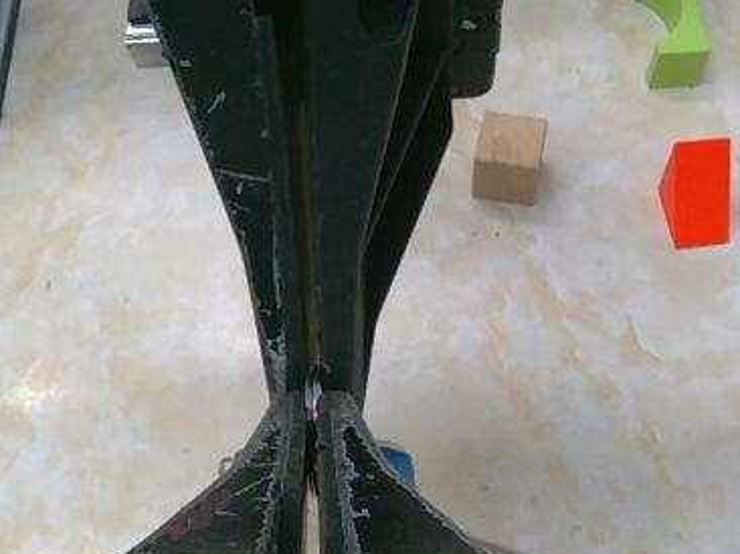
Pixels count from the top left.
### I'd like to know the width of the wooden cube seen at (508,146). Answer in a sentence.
For the wooden cube seen at (508,146), the width is 2.9 centimeters.

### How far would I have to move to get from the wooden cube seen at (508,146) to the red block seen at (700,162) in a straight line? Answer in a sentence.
A straight line from the wooden cube seen at (508,146) to the red block seen at (700,162) would be 8.5 centimeters long.

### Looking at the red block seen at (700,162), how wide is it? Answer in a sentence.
The red block seen at (700,162) has a width of 2.9 centimeters.

